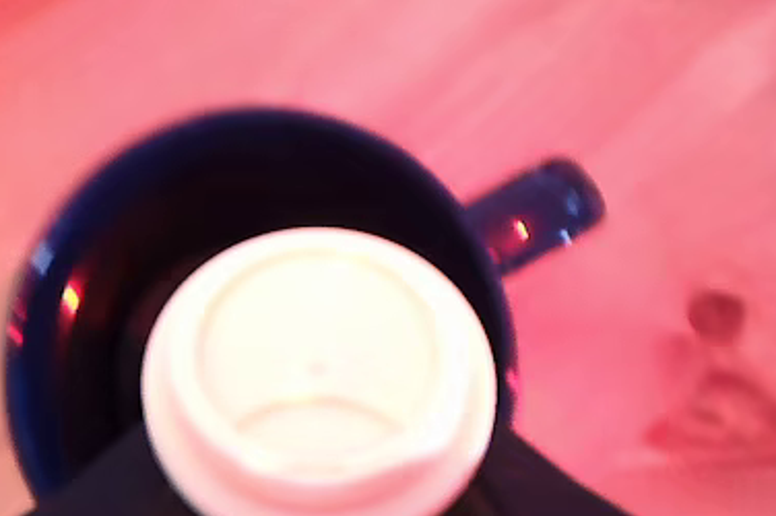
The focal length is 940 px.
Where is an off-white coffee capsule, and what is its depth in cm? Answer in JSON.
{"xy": [318, 387], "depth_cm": 9.4}
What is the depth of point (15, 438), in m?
0.142
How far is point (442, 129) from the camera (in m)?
0.258
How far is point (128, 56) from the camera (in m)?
0.258
